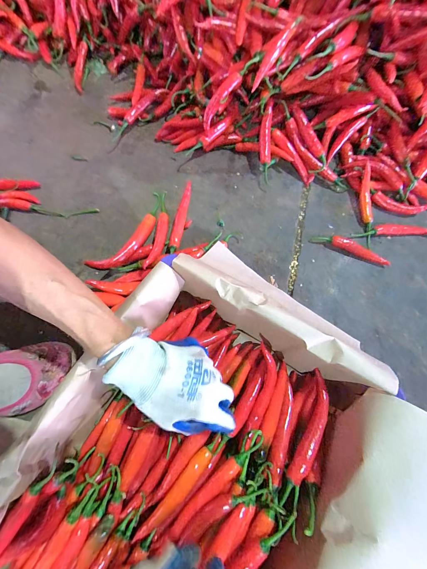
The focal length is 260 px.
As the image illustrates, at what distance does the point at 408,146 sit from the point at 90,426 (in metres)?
0.707

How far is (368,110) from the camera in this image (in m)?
0.466

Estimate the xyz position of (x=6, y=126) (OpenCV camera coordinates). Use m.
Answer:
(-0.462, -0.353, 0.571)

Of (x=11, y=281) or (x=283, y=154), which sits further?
(x=283, y=154)

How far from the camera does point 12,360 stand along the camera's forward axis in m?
0.390

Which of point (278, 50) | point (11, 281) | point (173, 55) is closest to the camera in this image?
point (11, 281)

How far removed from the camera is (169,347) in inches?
11.19

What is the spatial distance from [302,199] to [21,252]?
0.467 metres

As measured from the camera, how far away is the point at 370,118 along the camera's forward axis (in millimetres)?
483

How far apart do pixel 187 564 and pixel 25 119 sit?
815 mm

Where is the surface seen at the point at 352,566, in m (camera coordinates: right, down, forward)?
(0.127, 0.259, 0.235)

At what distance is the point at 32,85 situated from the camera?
593 millimetres

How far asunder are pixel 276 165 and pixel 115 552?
63.7 cm

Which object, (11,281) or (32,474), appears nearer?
(11,281)

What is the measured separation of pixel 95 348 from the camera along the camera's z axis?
25.0 centimetres

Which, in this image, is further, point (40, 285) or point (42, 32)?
point (42, 32)

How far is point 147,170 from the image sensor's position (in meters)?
0.529

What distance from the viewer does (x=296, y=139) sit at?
0.493 meters

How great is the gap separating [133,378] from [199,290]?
15.4 centimetres

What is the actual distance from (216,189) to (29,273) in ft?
1.221

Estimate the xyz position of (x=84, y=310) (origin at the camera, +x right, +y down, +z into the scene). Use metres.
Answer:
(-0.128, 0.026, 0.254)

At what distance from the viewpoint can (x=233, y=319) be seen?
37.5 cm

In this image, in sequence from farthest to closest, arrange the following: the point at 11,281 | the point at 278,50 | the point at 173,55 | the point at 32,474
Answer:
the point at 173,55, the point at 278,50, the point at 32,474, the point at 11,281
